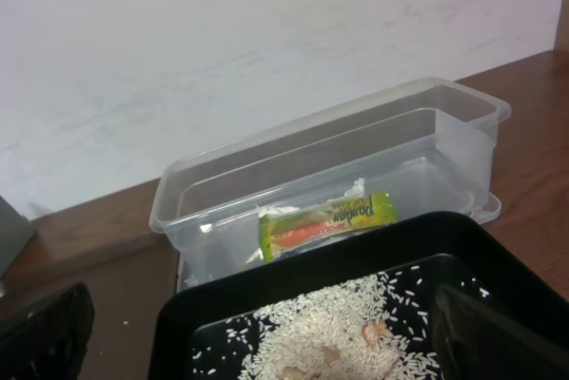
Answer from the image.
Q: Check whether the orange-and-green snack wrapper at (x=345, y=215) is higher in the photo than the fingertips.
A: Yes.
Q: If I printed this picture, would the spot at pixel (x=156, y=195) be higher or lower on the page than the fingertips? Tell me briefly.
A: In the picture, the spot at pixel (x=156, y=195) appears higher than the fingertips.
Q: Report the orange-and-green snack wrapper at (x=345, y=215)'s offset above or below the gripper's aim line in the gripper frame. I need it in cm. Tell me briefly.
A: The gripper should go 9.4 cm down.
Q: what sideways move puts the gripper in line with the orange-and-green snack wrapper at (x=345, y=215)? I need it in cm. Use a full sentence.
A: Relative to the jaws, the side-to-side position of the orange-and-green snack wrapper at (x=345, y=215) is 8.7 cm right.
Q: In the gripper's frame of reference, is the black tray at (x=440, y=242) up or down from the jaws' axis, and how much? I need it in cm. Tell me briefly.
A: Move 9.7 cm down.
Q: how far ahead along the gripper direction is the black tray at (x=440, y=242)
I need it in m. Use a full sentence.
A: Moving straight along its axis, the tool tip reaches the level of the black tray at (x=440, y=242) after 0.183 m.
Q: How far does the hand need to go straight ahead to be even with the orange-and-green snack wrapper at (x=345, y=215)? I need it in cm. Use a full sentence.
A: Along the gripper's pointing direction, the orange-and-green snack wrapper at (x=345, y=215) lies ahead of the fingertips by 22.6 cm.
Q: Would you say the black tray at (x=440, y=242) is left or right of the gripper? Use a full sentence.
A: To bring the tool in line with the black tray at (x=440, y=242), nudge it right.
